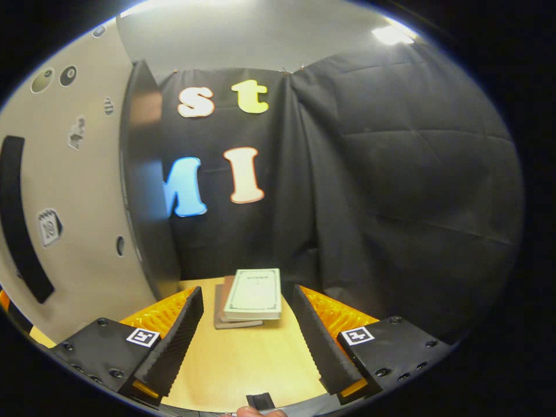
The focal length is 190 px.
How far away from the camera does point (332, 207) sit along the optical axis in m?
0.810

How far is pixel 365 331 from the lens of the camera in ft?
0.226

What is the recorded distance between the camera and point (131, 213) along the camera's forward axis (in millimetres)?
277

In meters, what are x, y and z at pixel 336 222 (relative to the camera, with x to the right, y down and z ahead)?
(0.262, 0.067, 0.795)

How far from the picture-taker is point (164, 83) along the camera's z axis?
63.8cm

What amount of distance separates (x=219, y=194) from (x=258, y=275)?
0.447m

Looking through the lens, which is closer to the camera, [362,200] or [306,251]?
[362,200]

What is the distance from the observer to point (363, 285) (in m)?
0.675

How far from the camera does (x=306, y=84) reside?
81.6 cm

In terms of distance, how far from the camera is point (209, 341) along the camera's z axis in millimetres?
424

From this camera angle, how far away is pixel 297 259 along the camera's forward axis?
0.932 metres

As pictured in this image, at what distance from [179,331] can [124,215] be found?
0.309 m

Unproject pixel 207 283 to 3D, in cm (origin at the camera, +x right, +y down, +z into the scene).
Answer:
(-31.2, 39.5, 73.8)

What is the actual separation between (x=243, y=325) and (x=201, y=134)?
3.064 ft

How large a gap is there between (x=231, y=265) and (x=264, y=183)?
493 mm

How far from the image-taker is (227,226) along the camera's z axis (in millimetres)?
836

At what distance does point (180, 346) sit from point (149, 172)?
0.502 m

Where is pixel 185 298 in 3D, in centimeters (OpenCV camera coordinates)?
(-6.8, 7.9, 11.2)

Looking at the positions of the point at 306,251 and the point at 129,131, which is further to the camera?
the point at 306,251

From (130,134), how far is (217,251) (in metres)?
0.700

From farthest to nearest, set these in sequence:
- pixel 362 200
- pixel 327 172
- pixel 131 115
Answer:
pixel 327 172, pixel 362 200, pixel 131 115

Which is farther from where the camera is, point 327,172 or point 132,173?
point 327,172

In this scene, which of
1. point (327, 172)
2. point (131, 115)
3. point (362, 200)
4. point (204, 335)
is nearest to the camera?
point (131, 115)
